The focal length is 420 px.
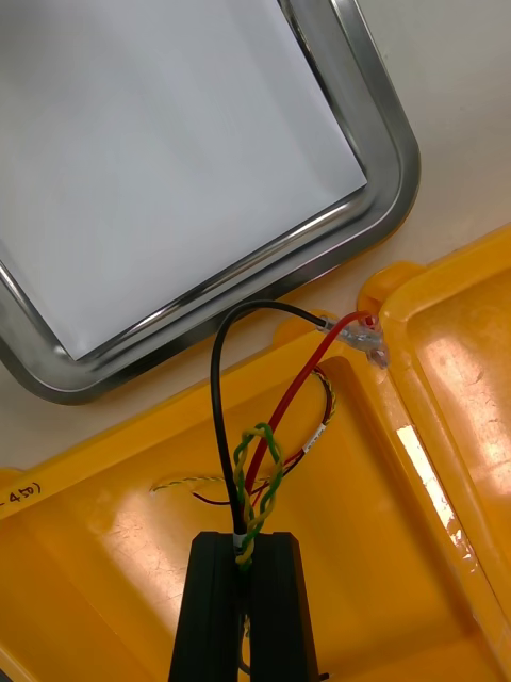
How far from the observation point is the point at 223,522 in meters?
0.314

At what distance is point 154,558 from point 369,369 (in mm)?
236

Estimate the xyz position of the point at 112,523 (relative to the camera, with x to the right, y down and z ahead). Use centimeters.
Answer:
(-10.1, 13.8, 31.6)

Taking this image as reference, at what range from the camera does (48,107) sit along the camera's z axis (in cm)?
23.0

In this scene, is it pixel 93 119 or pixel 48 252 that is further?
pixel 48 252

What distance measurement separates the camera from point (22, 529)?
0.315 m

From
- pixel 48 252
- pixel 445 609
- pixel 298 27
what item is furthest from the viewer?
pixel 445 609

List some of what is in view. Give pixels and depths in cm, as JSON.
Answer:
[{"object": "yellow bin", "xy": [96, 575], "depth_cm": 33.1}]

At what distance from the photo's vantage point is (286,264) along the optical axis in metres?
0.235

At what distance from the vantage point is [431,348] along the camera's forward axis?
0.272m

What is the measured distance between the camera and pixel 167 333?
0.823ft

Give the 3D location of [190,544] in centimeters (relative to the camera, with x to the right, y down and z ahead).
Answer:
(-4.3, 15.6, 32.1)

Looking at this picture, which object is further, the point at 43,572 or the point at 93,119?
the point at 43,572

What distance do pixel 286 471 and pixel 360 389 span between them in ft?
0.349

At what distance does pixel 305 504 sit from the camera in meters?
0.309

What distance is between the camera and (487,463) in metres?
0.298

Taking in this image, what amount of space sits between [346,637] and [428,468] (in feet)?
0.728

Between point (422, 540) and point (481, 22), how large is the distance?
33.5 cm
